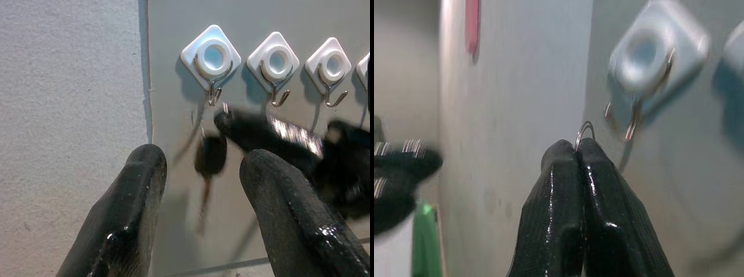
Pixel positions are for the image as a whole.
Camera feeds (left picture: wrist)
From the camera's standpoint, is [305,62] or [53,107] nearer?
[53,107]

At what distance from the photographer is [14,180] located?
0.18 m

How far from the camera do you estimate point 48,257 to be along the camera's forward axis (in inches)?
7.62

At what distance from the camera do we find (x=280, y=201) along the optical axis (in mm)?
68

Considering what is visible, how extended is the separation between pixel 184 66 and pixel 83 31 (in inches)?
3.14

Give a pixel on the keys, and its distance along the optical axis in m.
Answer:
(210, 157), 0.210 m

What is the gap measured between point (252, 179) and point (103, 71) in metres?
0.14

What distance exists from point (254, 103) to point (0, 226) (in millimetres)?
231

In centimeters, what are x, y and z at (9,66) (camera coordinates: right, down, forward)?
(-12.5, -5.1, 16.4)

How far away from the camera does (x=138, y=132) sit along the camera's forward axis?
19.4cm

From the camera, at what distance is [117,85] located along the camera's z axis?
0.18 m

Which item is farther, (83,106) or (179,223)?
(179,223)

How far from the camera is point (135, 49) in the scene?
0.600ft

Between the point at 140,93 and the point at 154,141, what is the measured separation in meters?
0.04

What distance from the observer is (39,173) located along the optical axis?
18.1 centimetres

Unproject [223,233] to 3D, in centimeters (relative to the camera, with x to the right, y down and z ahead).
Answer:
(3.6, 9.3, 22.8)

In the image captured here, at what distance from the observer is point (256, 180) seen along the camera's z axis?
0.289 ft

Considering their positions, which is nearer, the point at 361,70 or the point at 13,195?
the point at 13,195
